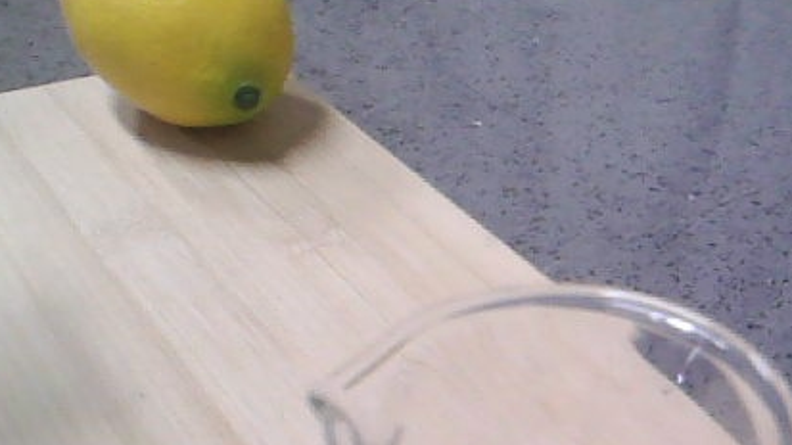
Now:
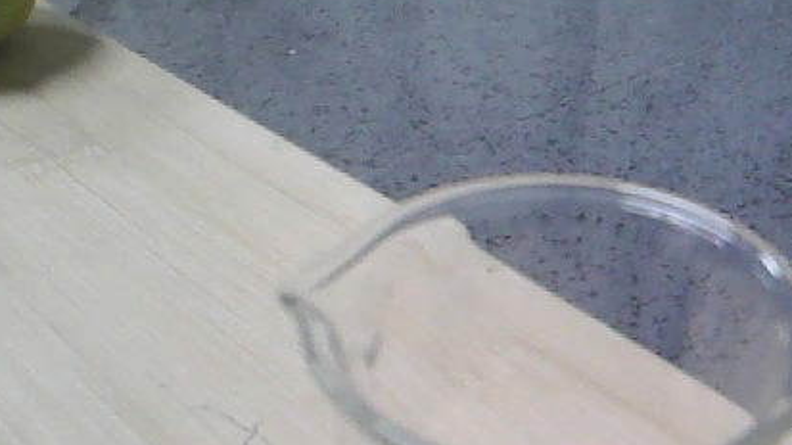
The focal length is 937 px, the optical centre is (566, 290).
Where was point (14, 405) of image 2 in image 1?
out of view
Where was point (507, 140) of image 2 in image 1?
[672, 239]
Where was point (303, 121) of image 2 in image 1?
[494, 201]
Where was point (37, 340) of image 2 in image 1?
[321, 426]
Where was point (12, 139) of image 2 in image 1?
[272, 216]
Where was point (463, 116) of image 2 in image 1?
[632, 208]
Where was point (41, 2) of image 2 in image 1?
hidden
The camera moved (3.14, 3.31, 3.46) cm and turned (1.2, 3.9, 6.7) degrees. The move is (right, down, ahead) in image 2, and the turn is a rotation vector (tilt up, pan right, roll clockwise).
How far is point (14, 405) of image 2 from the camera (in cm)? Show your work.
Same point in image 1: out of view, so can't triangulate
Depth: about 15.9 cm
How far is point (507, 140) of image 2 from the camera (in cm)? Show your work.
Same point in image 1: (672, 239)
Lens distortion: small
Without the rotation = (672, 239) rotated by (-1.2, -3.9, -6.7) degrees = (602, 251)
Disparity in y = 251 - 140 = 111 px
Pixels from centre = 251 - 290 = -39 px
Depth = (focal length * move down - pixels from centre * move ahead) / disparity = (937 * 3.31 - (-39) * 3.46) / 111 = (3101.47 - (-134.94)) / 111 = 3236.41 / 111 = 29.2 cm
